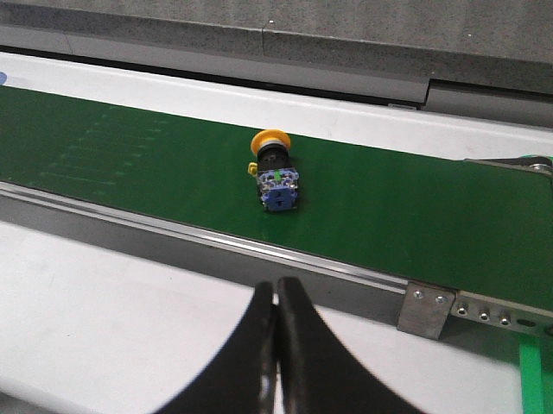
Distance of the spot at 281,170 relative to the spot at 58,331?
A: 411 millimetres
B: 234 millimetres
B

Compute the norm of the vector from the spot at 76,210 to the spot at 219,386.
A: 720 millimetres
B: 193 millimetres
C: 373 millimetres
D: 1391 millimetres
C

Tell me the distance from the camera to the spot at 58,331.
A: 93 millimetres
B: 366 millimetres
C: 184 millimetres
B

